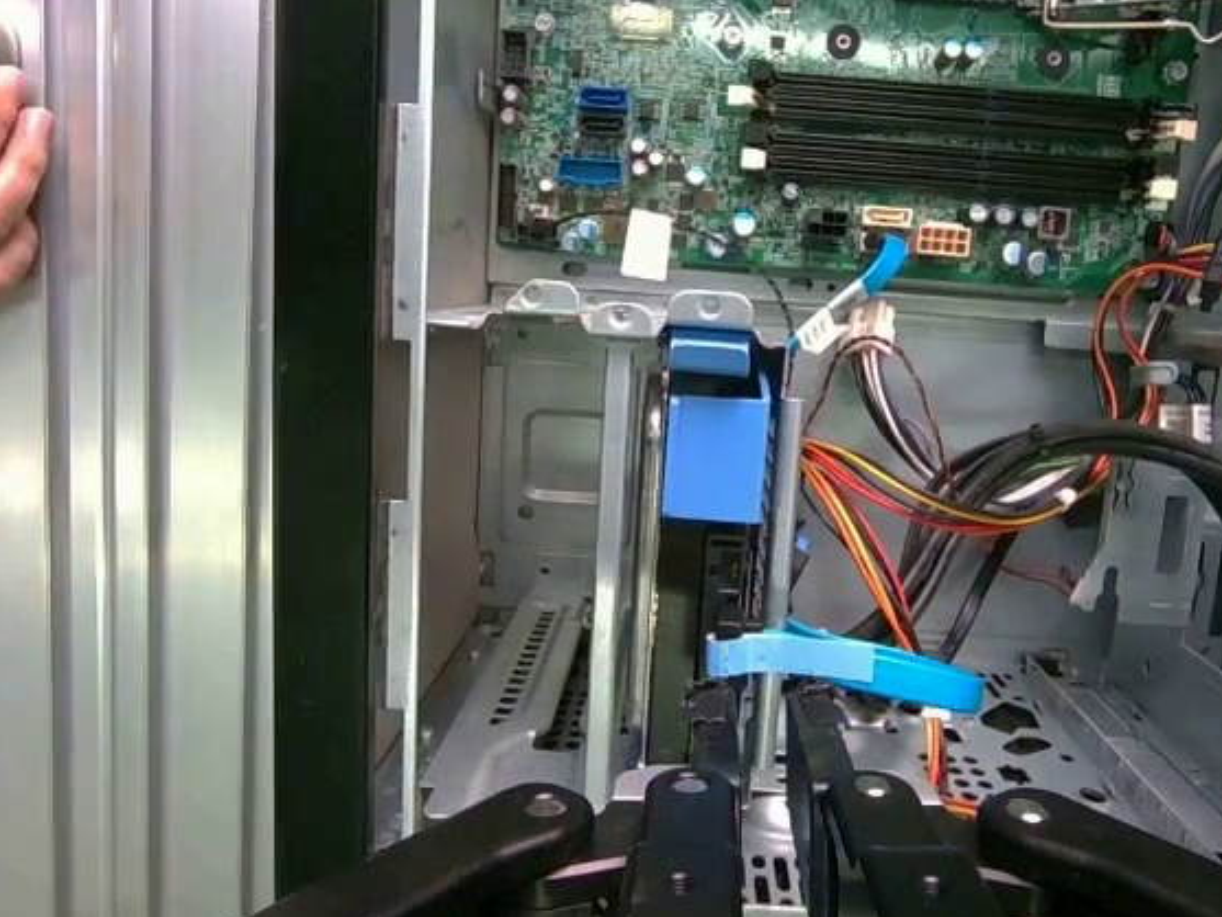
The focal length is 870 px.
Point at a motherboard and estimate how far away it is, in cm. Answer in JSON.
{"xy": [793, 66], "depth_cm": 30.9}
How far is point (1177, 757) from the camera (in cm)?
28.7
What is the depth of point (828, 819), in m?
0.112
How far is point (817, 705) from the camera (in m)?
0.153
